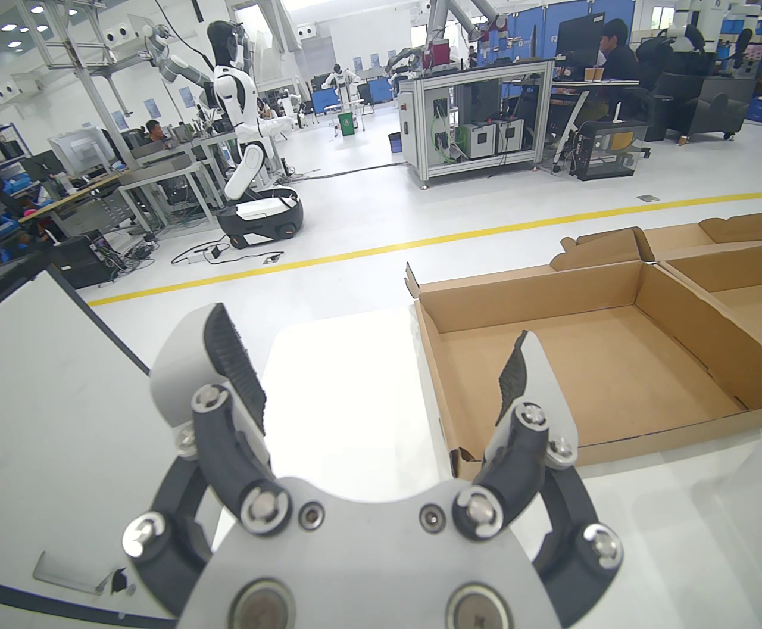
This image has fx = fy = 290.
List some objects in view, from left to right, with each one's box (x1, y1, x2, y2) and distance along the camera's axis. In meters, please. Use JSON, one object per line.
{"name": "black computer tower", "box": [45, 231, 115, 289], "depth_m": 2.366}
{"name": "computer monitor", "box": [48, 127, 115, 177], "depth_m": 2.672}
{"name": "white humanoid robot", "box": [144, 21, 303, 248], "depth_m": 2.328}
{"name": "white power strip", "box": [186, 245, 221, 264], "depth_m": 2.588}
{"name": "white humanoid robot", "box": [278, 89, 304, 128], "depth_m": 5.786}
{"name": "blue partition panel", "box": [312, 89, 339, 114], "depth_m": 5.897}
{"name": "white humanoid robot", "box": [322, 63, 360, 104], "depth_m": 5.734}
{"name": "green trash bin", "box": [338, 112, 355, 136], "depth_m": 5.760}
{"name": "blue partition panel", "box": [367, 77, 393, 104], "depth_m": 5.791}
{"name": "blue trash bin", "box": [388, 132, 402, 153], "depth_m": 4.134}
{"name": "metal frame workbench", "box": [399, 59, 554, 189], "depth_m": 2.323}
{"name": "open cardboard box", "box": [406, 261, 762, 478], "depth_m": 0.319}
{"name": "blue partition panel", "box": [510, 7, 544, 59], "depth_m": 2.369}
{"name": "computer monitor", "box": [556, 13, 605, 67], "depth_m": 2.062}

